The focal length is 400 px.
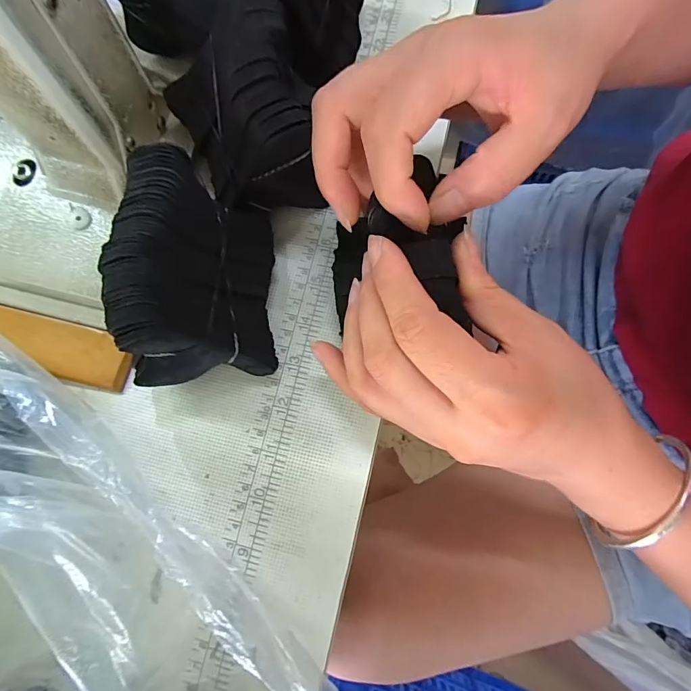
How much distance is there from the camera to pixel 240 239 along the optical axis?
8.33 inches

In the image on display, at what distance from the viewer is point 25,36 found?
15.0cm

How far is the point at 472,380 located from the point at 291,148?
15.1 cm

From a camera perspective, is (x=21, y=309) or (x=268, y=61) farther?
(x=21, y=309)

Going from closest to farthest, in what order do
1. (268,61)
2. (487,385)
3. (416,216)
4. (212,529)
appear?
(487,385) → (416,216) → (268,61) → (212,529)

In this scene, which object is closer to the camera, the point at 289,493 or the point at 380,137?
the point at 380,137

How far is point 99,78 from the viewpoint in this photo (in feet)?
0.619

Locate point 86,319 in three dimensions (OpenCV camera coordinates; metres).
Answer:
(-0.154, -0.016, 0.238)

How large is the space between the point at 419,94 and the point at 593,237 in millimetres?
332

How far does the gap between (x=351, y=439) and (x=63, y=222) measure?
0.213 metres

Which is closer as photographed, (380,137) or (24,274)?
(380,137)

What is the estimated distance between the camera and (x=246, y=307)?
208 millimetres

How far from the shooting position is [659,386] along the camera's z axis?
0.294 m

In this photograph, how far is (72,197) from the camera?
9.42 inches

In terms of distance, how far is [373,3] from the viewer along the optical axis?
283mm

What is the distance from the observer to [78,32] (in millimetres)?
171

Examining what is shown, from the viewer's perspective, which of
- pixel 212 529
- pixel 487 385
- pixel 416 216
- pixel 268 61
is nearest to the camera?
pixel 487 385

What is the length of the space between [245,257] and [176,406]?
9.6 cm

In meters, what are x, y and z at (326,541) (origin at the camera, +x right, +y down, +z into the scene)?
(-0.010, 0.104, 0.211)

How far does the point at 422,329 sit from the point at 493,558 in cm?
26.4

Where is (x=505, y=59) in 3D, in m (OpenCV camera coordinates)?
(0.059, -0.106, 0.147)

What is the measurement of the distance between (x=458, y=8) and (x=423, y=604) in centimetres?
44.1

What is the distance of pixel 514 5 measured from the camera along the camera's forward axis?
58.1 cm
